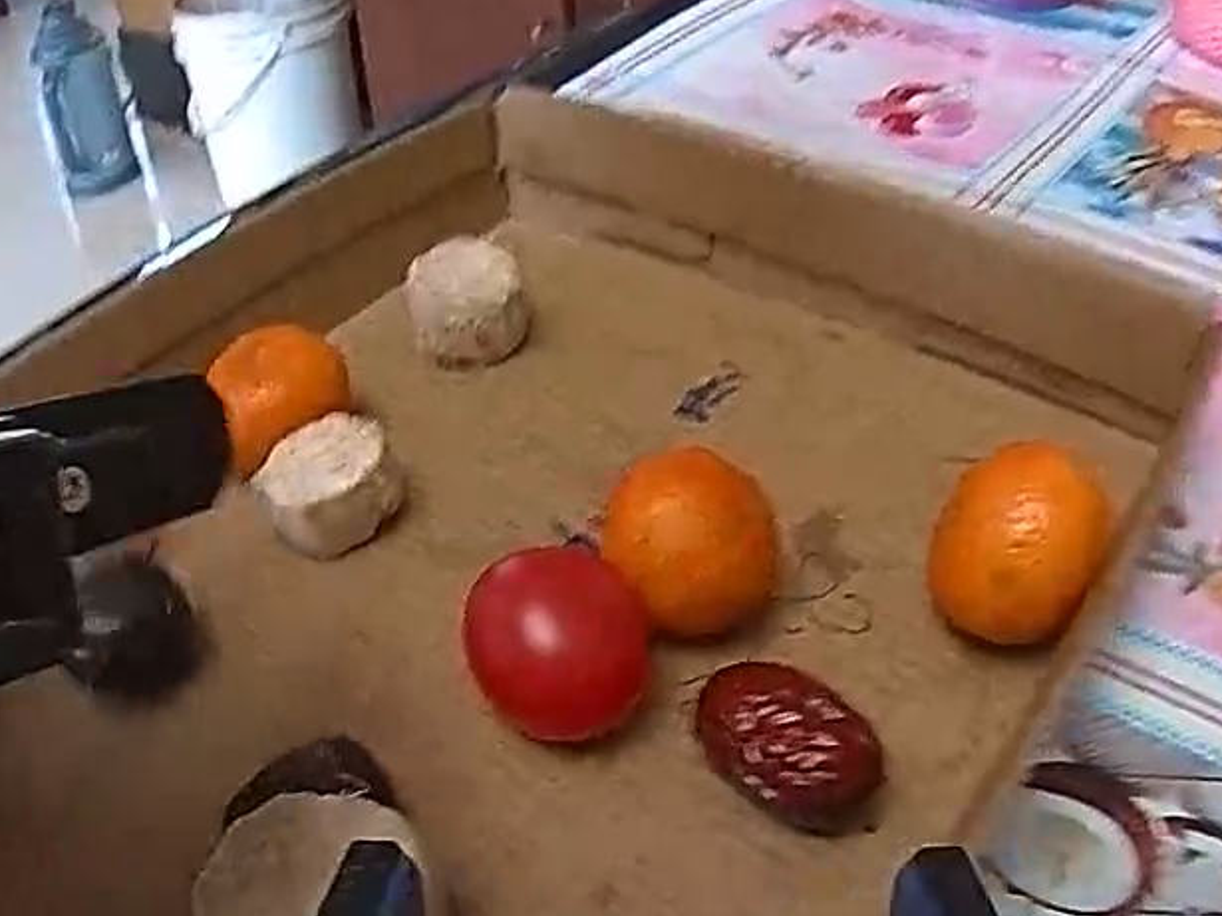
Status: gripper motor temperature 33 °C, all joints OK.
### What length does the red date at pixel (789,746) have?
3.2 centimetres.

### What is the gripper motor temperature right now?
33 °C

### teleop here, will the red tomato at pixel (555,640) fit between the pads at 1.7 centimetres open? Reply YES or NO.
NO.

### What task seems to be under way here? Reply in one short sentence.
A gripper seems to be picking up or sorting small food items in a shallow cardboard box.

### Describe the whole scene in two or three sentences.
A shallow cardboard box holds several orange citrus fruits, a shiny red tomato, a wrinkled dark red date, some pale chunky pieces and a couple of dark items. Black gripper parts show at the left and bottom edges. The box sits on a colourful patterned covering, with a white bucket and a bluish-grey bottle-like container on the floor behind.

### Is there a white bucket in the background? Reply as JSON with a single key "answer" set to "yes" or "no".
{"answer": "yes"}

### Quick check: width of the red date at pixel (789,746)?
2.1 centimetres.

